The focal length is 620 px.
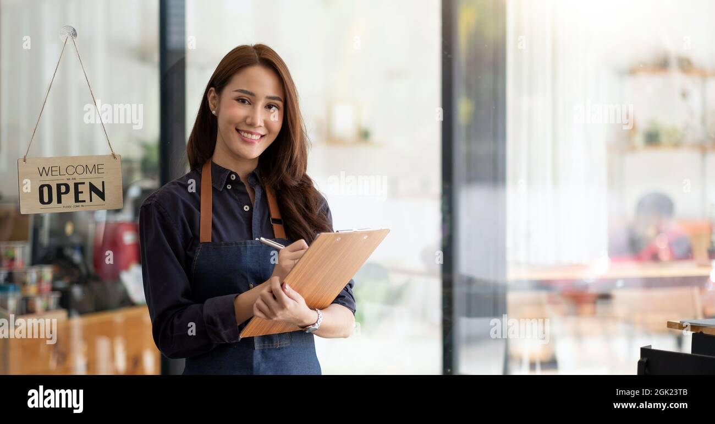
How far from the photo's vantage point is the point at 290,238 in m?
1.53

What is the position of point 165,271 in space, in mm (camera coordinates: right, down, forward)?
(-417, 128, 1336)

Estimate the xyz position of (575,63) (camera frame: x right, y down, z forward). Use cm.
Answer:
(101, -69, 287)

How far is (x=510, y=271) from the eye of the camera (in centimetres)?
284

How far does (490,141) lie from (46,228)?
2026 millimetres

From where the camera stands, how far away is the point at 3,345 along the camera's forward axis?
2639 mm

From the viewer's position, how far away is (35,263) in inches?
106

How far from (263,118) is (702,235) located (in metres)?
2.38

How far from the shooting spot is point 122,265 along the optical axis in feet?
8.96

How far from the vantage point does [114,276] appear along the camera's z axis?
2.72m

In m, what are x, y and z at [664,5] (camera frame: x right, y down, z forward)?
(1.43, -0.96, 2.87)

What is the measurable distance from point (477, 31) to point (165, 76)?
142 cm

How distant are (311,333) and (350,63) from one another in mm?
1596

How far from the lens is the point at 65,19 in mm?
2705

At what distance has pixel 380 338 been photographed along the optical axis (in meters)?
2.79

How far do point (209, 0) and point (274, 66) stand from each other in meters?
1.44

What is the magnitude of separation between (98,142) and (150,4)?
65 centimetres

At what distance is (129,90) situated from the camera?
8.87 feet
